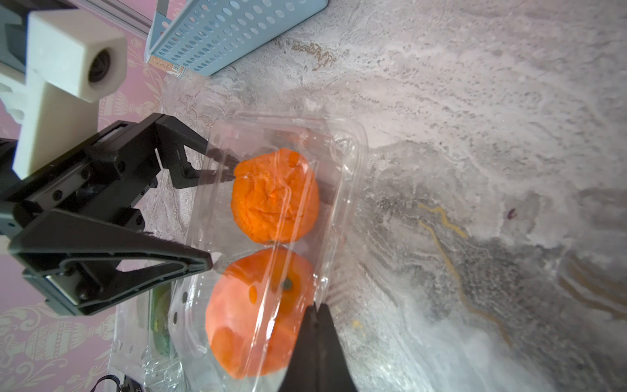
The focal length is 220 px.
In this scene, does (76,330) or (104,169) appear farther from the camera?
(76,330)

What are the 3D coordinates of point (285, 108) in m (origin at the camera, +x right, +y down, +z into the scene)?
(-0.028, -0.081, 0.227)

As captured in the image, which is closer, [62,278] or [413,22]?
[62,278]

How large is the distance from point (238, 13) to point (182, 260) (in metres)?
0.222

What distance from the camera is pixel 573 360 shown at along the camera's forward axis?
86mm

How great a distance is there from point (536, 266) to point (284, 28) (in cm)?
26.9

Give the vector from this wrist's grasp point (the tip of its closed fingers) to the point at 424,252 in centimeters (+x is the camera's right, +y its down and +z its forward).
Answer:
(6.3, -1.9, 3.0)

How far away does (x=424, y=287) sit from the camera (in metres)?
0.123

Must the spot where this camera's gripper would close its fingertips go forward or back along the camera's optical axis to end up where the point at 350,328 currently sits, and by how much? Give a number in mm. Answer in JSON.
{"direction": "forward", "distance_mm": 54}

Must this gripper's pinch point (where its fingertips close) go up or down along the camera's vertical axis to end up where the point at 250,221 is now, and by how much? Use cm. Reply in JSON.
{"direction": "up", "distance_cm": 3.0}

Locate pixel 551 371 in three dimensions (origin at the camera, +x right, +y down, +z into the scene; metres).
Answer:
(0.097, 0.068, 0.089)

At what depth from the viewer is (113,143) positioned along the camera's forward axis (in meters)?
0.164

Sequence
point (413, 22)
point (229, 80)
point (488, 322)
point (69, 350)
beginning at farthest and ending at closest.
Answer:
point (69, 350), point (229, 80), point (413, 22), point (488, 322)

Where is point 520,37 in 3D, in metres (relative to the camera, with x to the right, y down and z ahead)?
(0.103, -0.072, 0.109)

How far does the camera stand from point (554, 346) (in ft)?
0.293

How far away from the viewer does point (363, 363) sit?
14.0 centimetres

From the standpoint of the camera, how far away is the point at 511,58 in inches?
4.35

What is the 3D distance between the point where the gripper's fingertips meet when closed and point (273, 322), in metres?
0.063

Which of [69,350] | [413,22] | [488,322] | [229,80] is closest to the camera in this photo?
[488,322]

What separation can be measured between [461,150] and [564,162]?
3.9cm

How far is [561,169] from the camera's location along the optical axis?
94 millimetres

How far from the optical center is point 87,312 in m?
0.136

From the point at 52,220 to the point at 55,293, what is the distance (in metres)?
0.039

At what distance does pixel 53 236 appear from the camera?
11.1 centimetres

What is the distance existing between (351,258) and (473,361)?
78 millimetres

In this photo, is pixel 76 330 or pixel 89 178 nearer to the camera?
pixel 89 178

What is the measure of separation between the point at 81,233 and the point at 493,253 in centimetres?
21.1
